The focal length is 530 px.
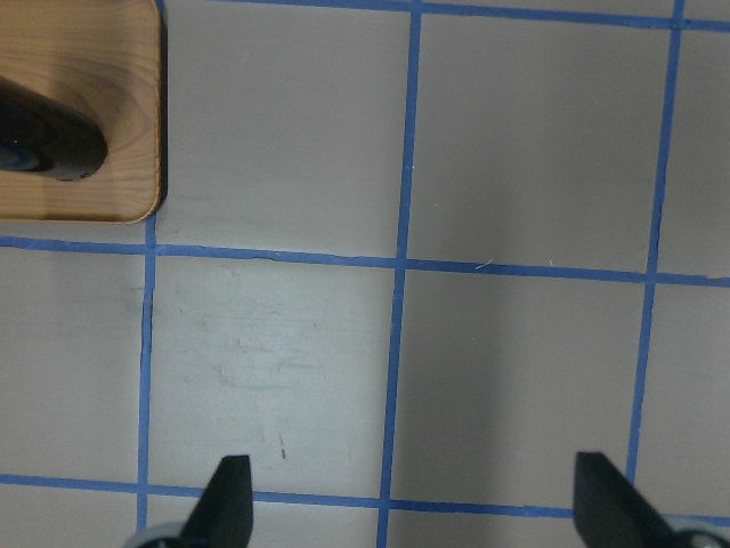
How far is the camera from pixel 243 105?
0.497 m

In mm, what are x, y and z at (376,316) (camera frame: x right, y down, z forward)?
(7, 42, 510)

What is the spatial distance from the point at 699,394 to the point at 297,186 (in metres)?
0.440

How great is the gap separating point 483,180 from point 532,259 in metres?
0.089

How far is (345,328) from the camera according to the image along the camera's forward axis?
511 millimetres

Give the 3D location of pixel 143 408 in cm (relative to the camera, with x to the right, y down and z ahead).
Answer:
(-22.3, 13.3, 51.8)

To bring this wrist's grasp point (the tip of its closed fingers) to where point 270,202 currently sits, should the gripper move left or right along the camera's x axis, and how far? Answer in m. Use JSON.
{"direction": "left", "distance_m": 0.106}

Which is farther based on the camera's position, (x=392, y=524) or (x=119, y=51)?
(x=392, y=524)

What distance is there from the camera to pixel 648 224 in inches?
19.79

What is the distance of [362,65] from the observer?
19.42 inches

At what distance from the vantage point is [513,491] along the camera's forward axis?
522 millimetres

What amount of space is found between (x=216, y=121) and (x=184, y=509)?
1.252ft

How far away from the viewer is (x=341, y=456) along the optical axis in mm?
520

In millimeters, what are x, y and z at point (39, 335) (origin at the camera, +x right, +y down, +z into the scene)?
(-322, 60, 513)

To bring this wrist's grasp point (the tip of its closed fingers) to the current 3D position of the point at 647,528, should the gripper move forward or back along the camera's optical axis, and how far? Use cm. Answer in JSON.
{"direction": "back", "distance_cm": 5.0}

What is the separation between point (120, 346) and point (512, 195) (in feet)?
1.330

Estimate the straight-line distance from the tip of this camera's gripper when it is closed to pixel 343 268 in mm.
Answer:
354

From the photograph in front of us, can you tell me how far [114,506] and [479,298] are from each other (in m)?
0.417

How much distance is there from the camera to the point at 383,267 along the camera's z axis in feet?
1.662

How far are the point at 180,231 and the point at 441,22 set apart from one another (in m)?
0.315

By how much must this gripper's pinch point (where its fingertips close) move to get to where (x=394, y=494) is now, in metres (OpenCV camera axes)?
(0.012, 0.161, 0.362)

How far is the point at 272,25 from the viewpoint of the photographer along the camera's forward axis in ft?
1.611

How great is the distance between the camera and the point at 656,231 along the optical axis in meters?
0.503
